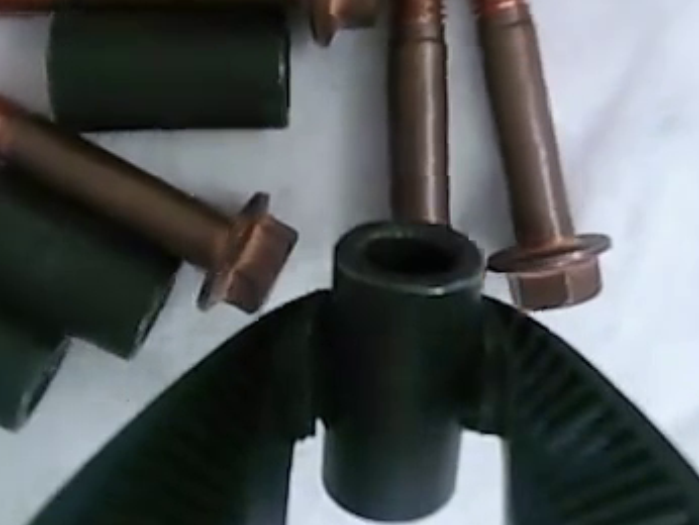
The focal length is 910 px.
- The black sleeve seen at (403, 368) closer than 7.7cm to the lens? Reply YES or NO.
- NO.
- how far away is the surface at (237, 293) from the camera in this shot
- Roughly 14.3cm from the viewpoint.
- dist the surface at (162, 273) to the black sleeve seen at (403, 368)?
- Close to 4.6cm.
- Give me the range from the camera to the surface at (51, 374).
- Around 15.4cm.
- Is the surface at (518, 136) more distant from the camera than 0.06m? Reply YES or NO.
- YES.
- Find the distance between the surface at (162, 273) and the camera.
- The camera is 14.4cm from the surface at (162, 273).
